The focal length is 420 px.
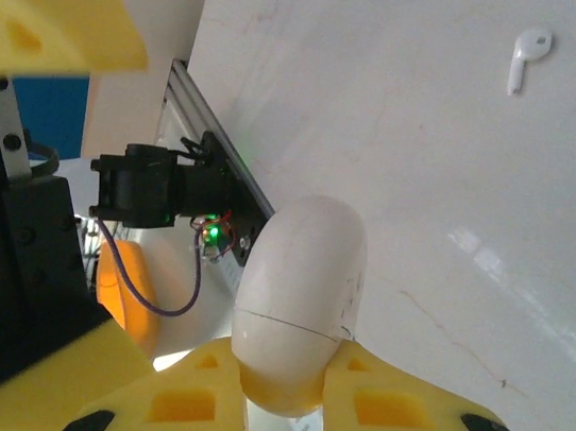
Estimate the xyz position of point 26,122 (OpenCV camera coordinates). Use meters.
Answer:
(-0.414, -0.147, 0.648)

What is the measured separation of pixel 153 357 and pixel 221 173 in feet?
1.44

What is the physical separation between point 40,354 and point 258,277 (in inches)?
3.52

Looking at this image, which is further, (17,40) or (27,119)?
(27,119)

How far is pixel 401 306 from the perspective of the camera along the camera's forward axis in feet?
0.96

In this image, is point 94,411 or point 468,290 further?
point 468,290

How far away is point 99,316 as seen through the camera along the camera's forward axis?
14.4cm

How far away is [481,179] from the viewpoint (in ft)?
0.80

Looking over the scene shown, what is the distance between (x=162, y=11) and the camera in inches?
25.00

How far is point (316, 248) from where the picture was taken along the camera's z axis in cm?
7.8

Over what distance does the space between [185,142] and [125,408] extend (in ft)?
1.61

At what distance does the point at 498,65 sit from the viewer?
23.5cm

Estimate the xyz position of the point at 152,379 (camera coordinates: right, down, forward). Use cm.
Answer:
(-2.4, 2.9, 7.2)

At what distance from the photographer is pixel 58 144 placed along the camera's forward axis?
0.69m

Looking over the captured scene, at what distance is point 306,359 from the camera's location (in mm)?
75

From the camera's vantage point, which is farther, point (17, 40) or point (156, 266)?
point (156, 266)

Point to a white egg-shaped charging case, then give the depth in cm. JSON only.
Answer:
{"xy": [301, 299], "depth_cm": 7.5}

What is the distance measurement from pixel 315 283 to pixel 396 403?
24 mm
